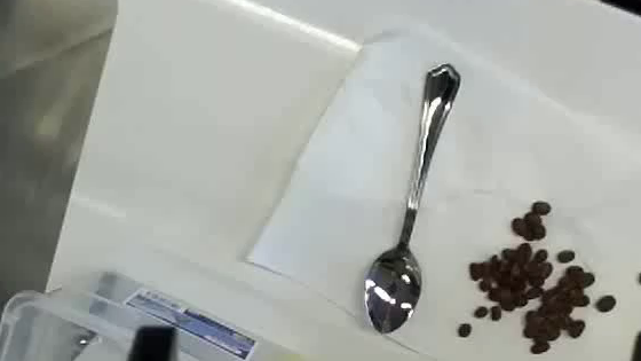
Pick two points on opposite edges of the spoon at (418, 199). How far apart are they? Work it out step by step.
Actual size ≈ 17.1 cm
Endpoints: (379, 331), (457, 70)
Size in pixels = √((457 − 379)² + (331 − 70)²) = 272 px
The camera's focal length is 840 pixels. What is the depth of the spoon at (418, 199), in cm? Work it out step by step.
Depth = focal length × actual size ÷ size in pixels = 840 × 17.1 ÷ 272 = 52.8 cm
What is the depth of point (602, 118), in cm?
48.4
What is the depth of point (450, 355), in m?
0.557
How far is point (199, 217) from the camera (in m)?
0.562
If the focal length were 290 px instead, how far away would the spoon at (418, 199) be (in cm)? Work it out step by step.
Depth = focal length × actual size ÷ size in pixels = 290 × 17.1 ÷ 272 = 18.2 cm
